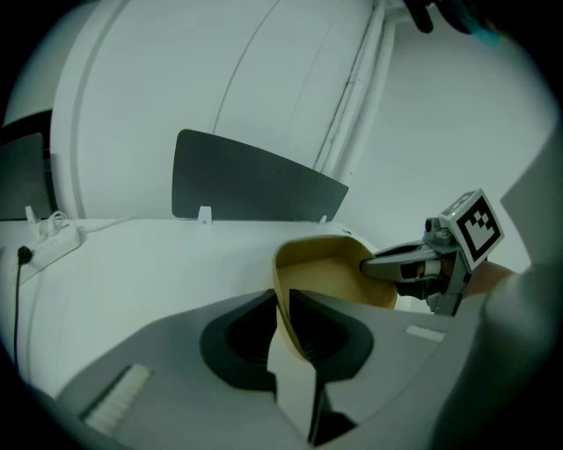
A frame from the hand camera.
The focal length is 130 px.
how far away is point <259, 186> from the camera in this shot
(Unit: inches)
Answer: approx. 16.4 inches
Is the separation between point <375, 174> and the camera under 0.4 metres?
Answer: no
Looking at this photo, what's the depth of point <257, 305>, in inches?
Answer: approx. 3.0 inches
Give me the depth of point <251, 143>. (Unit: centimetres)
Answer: approx. 43.6 centimetres
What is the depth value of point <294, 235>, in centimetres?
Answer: approx. 51.7 centimetres
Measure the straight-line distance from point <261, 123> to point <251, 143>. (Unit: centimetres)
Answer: approx. 8.6 centimetres
